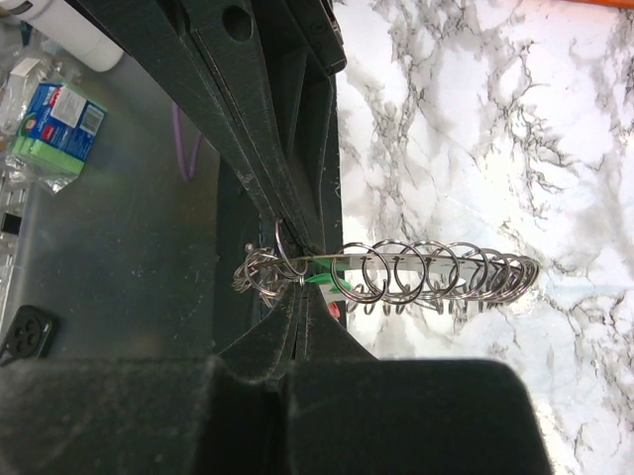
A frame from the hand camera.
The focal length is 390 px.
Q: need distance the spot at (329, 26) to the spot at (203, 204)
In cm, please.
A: Roughly 39.3 centimeters
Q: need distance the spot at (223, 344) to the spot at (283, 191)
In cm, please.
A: Roughly 35.6 centimeters
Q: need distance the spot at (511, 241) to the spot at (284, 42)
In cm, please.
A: Roughly 30.7 centimeters
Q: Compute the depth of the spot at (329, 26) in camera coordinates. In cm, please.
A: Roughly 14.9 centimeters
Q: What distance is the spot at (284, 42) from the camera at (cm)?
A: Roughly 14.4 centimeters
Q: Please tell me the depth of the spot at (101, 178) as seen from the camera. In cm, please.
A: Roughly 59.1 centimeters
